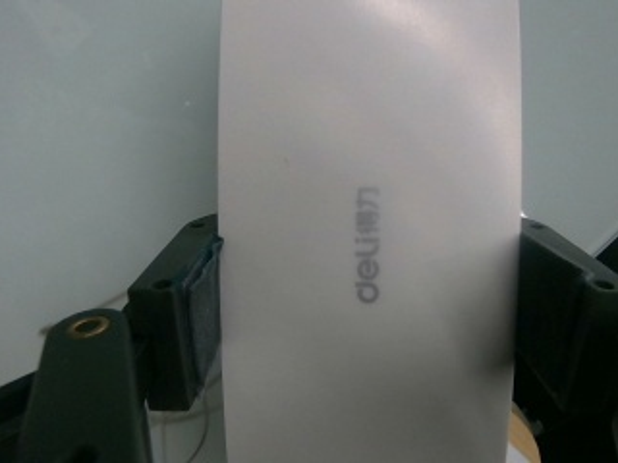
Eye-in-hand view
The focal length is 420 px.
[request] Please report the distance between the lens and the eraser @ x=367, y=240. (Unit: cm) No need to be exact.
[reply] 9 cm
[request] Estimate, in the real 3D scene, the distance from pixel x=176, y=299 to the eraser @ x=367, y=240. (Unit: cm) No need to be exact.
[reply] 4 cm
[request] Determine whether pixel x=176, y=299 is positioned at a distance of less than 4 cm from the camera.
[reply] no
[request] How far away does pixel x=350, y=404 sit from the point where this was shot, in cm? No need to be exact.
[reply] 9 cm
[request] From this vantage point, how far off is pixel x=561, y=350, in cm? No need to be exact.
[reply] 7 cm
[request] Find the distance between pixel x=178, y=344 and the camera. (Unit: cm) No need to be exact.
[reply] 7 cm
